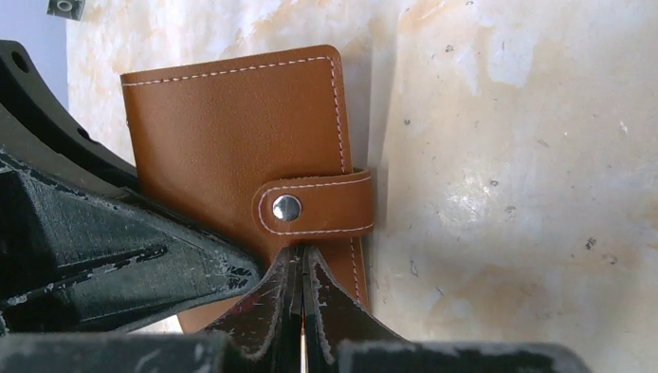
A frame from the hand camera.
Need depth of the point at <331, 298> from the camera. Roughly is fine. 9 centimeters.
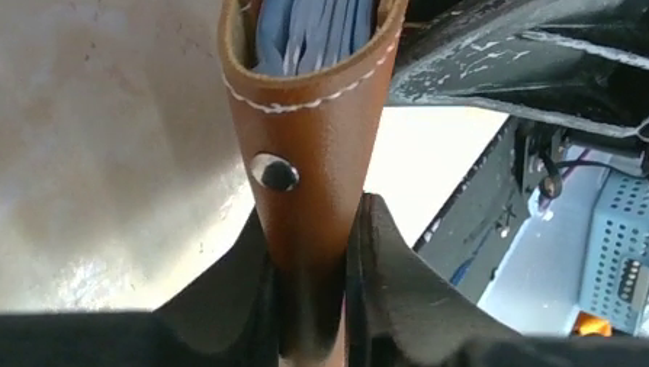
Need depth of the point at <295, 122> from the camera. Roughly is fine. 8 centimeters.
